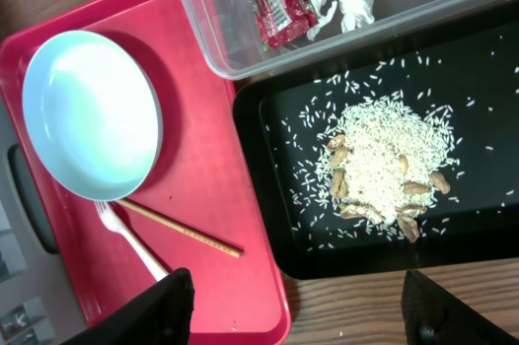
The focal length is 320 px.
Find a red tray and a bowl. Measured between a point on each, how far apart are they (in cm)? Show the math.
Red tray: at (195, 188), depth ≈ 35.5 cm
Bowl: at (93, 113), depth ≈ 36.3 cm
Difference in the image plane ≈ 14.8 cm
Depth difference = 36.3 - 35.5 = 0.8 cm
Distance = √(difference in the image plane² + depth difference²) = √(14.8² + 0.8²) = 14.8 cm
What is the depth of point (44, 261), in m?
0.400
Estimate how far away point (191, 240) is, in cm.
37.0
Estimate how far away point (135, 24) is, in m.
0.330
